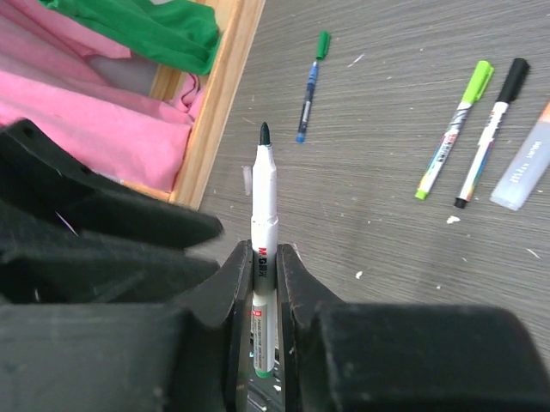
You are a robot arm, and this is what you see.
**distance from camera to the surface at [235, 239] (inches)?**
Somewhere near 19.6in.

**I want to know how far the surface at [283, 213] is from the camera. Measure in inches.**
About 17.6in from the camera.

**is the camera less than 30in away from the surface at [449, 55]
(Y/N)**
Y

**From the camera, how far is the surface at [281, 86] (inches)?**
Looks like 20.2in.

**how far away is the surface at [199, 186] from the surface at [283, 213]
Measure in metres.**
The distance is about 0.189m.

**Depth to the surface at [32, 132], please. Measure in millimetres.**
I'd estimate 169mm.

